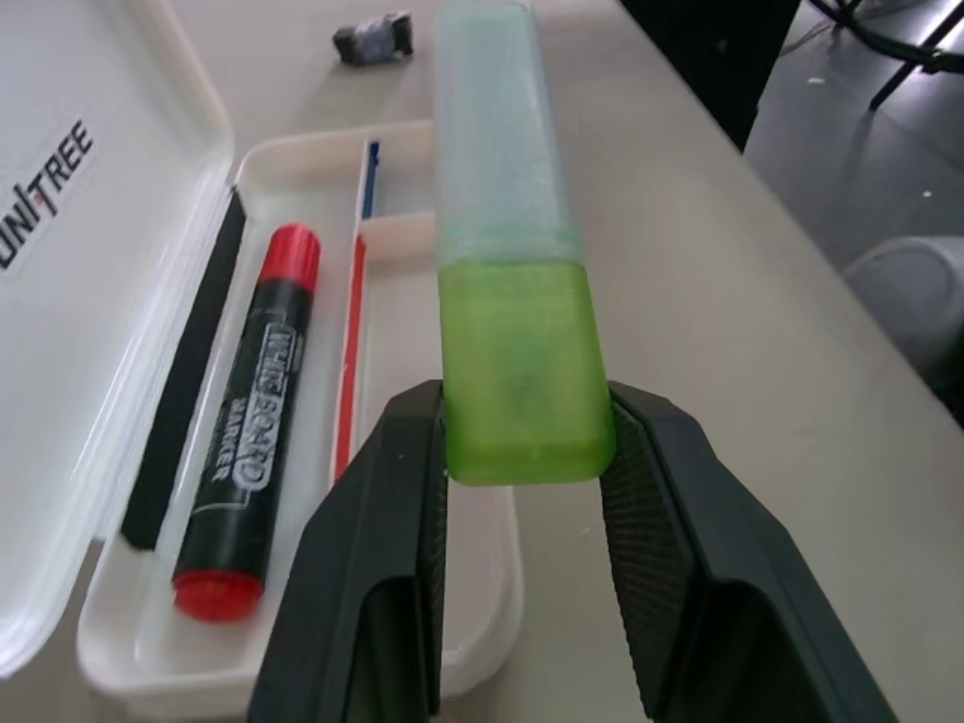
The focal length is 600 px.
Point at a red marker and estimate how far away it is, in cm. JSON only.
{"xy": [226, 550], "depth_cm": 13.8}
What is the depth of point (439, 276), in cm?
10.8
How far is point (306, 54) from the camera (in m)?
0.35
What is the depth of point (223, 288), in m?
0.21
